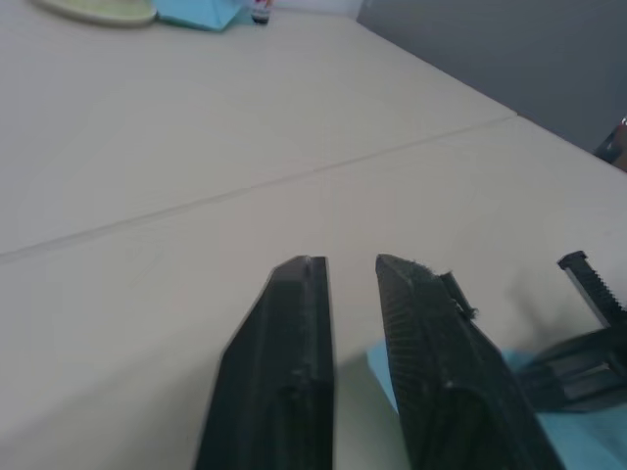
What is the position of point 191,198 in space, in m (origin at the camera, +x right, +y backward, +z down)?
(-0.075, -0.236, -0.022)

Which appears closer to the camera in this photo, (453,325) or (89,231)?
(453,325)

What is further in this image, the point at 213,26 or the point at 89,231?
the point at 213,26

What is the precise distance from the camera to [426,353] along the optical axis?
0.061 meters

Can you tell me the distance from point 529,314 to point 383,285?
195 millimetres

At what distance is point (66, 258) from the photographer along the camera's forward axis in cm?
18.1

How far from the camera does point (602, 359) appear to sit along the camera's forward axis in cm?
16.8

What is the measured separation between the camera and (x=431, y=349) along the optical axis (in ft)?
0.201

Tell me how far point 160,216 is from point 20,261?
0.068 m

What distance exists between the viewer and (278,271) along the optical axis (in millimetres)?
79

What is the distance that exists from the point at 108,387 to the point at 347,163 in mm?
243

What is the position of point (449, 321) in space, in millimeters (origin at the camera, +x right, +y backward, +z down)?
(23, -66, 15)

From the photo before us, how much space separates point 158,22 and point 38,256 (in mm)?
386

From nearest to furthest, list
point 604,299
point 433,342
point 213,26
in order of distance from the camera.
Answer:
point 433,342 → point 604,299 → point 213,26

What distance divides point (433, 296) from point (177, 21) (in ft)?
1.628

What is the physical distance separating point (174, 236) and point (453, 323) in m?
0.175

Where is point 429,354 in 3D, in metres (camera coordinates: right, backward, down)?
(0.018, -0.061, 0.019)

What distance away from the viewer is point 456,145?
1.391 feet

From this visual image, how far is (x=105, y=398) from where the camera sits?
0.139m

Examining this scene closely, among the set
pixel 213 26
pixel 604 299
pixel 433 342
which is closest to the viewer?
pixel 433 342

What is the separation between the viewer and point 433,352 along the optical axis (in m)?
0.061

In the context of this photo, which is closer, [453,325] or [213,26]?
[453,325]

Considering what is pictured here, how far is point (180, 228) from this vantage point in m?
0.214
